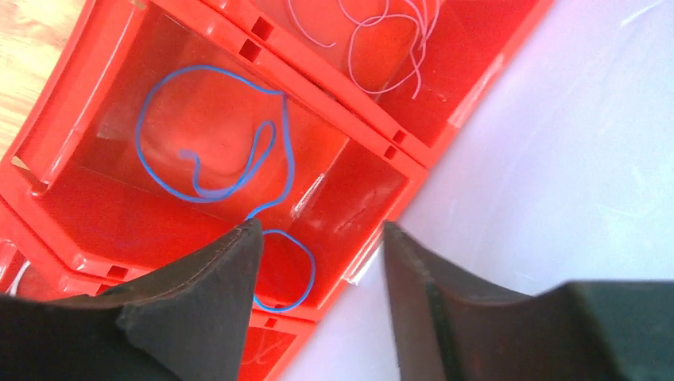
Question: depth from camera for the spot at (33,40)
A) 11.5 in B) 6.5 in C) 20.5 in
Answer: B) 6.5 in

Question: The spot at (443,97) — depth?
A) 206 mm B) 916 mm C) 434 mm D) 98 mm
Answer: A) 206 mm

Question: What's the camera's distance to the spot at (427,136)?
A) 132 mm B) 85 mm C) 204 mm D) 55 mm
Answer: C) 204 mm

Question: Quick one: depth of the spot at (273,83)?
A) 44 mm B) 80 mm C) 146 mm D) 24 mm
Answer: C) 146 mm

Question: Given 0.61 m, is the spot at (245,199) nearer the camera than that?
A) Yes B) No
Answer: A) Yes

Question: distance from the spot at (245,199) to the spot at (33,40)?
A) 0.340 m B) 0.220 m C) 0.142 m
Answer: C) 0.142 m

